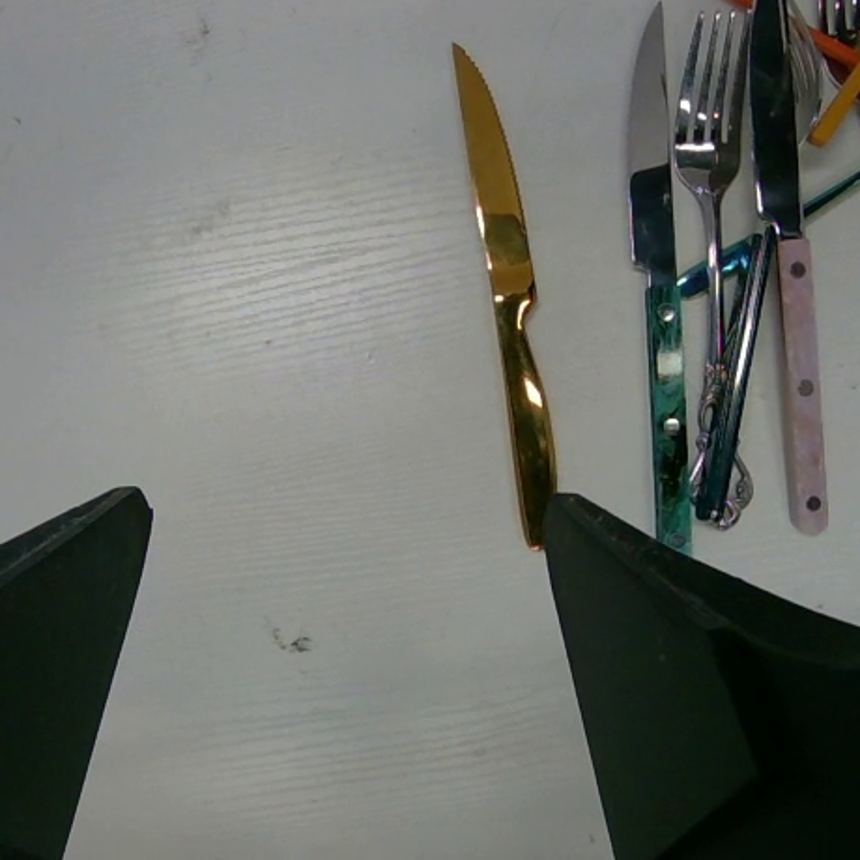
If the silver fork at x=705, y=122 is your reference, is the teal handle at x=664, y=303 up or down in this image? down
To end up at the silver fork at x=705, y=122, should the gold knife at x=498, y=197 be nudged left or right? right
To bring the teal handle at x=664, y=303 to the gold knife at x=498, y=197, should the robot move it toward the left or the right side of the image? left
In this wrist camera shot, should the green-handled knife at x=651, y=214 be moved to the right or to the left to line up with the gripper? left
